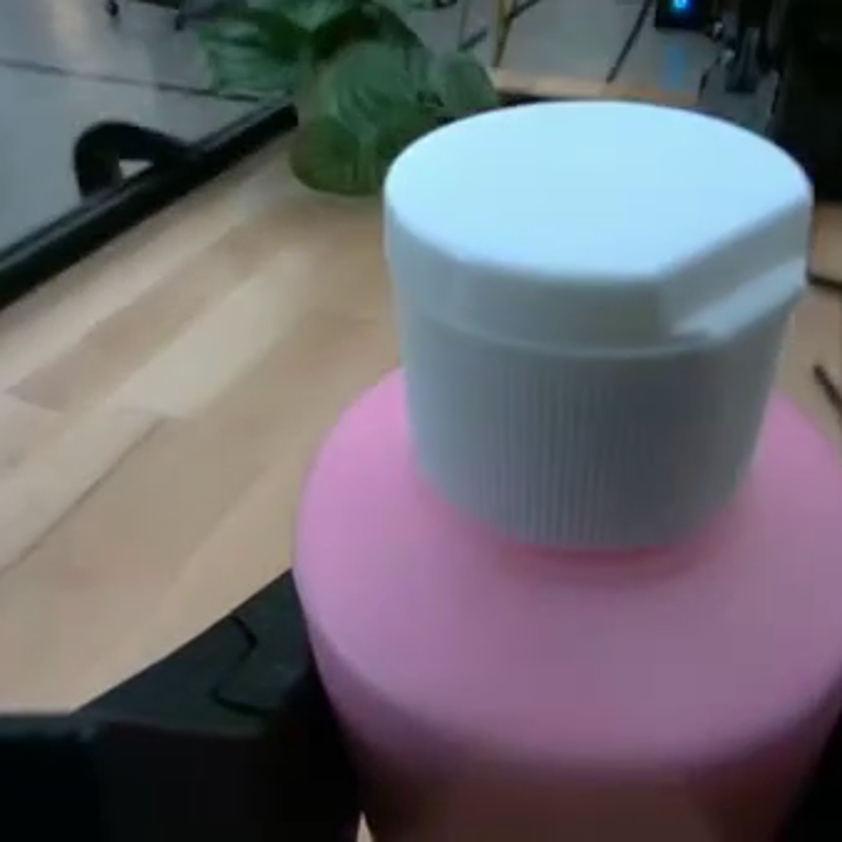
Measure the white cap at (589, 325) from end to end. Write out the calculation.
Actual size ≈ 2.5 cm
Edge pixels: (401, 325), (786, 325)
Size in pixels = 786 − 401 = 385 px
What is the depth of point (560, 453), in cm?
5.1
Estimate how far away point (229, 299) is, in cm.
40.6
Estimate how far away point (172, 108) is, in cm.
313.3
